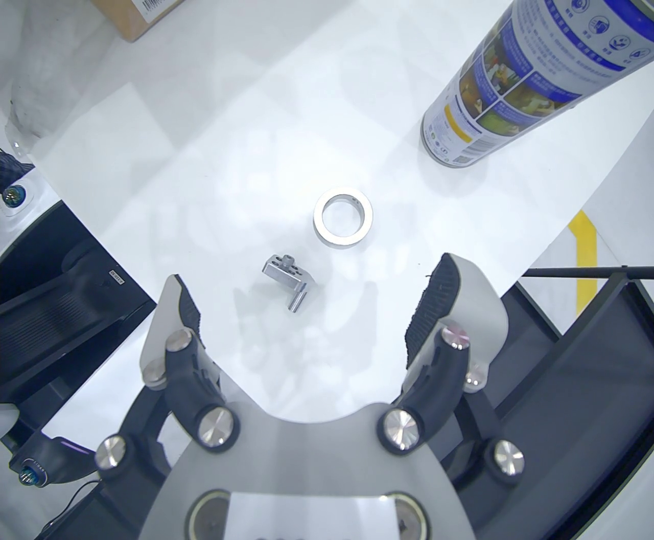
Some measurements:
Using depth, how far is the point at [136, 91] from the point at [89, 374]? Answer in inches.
About 21.5 in apart.

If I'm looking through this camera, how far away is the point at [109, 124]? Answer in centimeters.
Roughly 21.5 cm from the viewpoint.

